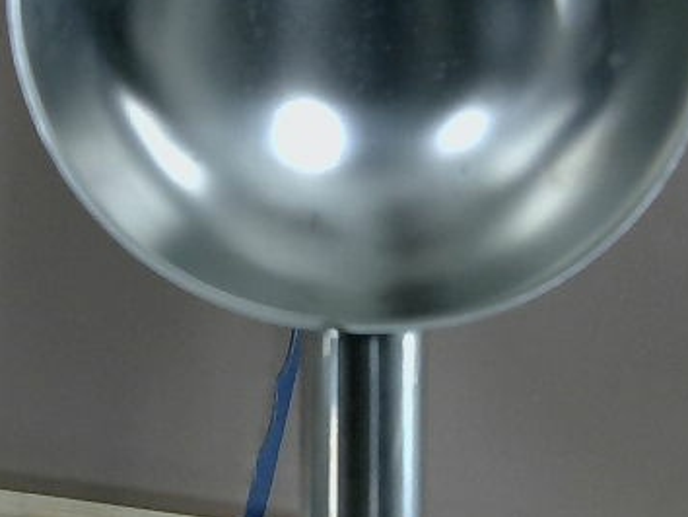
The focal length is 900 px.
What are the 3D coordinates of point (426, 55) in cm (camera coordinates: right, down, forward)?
(1.3, -3.2, 14.0)

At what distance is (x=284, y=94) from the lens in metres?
0.139

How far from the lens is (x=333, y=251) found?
13.4 centimetres

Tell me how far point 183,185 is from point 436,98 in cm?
4.1

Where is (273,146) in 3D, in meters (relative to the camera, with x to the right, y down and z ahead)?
(-0.011, -0.017, 0.138)

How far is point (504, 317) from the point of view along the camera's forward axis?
1.402 feet

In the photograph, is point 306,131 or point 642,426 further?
point 642,426

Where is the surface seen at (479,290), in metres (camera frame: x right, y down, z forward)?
(0.020, 0.005, 0.134)

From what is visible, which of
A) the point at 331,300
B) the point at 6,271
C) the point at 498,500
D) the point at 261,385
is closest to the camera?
the point at 331,300

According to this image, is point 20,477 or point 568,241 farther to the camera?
point 20,477

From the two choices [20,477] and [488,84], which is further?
[20,477]

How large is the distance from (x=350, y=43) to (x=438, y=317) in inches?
1.76

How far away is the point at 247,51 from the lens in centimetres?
13.9

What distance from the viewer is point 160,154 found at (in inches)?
5.37

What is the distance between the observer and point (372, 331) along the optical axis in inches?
4.65

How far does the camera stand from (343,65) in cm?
13.9

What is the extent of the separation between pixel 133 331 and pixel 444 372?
148 mm

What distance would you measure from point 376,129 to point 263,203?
0.021 metres

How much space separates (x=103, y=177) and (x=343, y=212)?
3.6 centimetres

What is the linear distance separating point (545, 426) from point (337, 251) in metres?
0.342

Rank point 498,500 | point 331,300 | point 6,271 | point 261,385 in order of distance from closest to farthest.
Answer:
point 331,300
point 6,271
point 261,385
point 498,500

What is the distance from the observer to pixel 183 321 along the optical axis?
414 mm

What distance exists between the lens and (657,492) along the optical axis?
18.53 inches
